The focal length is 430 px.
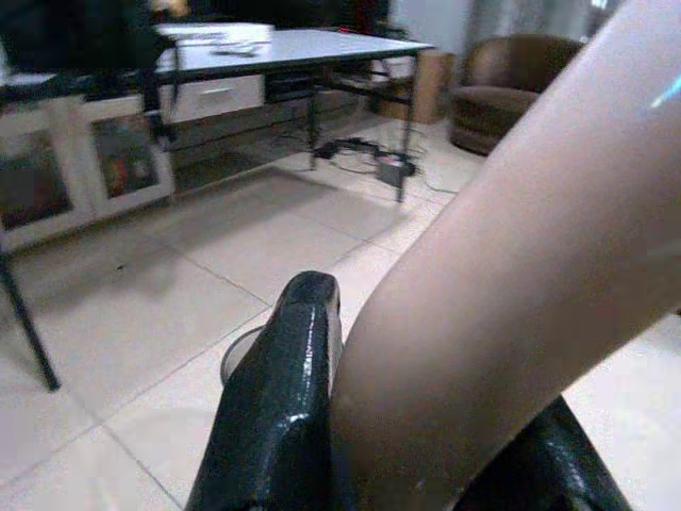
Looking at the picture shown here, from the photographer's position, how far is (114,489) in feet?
2.58

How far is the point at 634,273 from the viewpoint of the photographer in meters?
0.06

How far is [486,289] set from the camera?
0.223ft

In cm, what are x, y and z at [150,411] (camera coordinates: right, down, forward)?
(-40.5, 34.5, 92.0)

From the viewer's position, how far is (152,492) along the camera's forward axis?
0.78 m

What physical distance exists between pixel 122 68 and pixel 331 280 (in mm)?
860

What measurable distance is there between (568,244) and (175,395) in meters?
1.03

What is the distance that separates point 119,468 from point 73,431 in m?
0.15

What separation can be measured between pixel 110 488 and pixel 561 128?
968mm

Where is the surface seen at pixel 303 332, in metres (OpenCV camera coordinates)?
(-0.006, 0.013, 0.068)

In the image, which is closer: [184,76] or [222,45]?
[184,76]

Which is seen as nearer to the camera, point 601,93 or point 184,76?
point 601,93

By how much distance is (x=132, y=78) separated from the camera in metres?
0.81

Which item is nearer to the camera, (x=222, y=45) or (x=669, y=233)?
(x=669, y=233)

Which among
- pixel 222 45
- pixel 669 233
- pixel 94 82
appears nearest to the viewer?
pixel 669 233

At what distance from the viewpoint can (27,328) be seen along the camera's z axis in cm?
88.6

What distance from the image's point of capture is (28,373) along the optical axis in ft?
3.27

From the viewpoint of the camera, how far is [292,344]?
6.5cm

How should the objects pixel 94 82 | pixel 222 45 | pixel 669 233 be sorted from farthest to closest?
pixel 222 45 → pixel 94 82 → pixel 669 233

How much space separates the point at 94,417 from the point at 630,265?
1.07m

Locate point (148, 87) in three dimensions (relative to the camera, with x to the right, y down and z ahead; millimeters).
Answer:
(-356, -304, 800)

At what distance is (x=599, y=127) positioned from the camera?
0.06 meters

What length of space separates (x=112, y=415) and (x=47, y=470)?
0.445 ft
